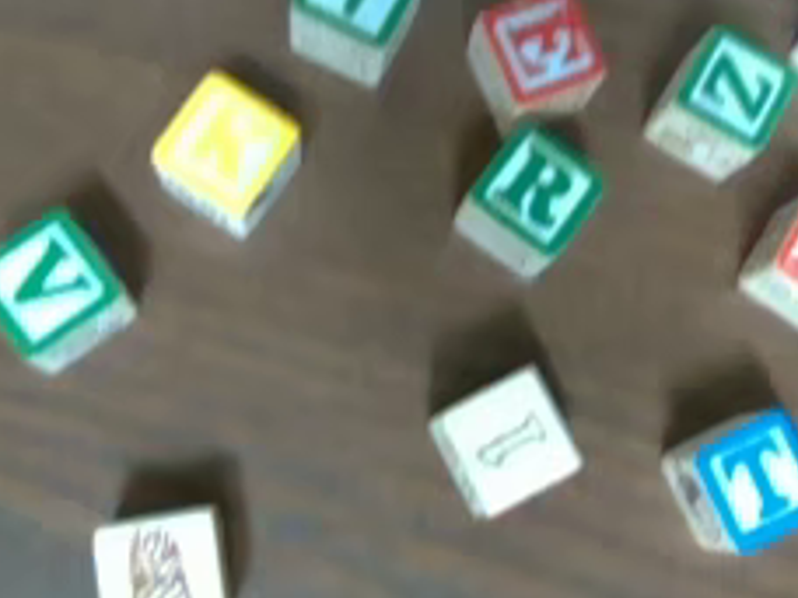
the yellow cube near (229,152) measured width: 3.3 cm
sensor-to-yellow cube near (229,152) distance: 30.9 cm
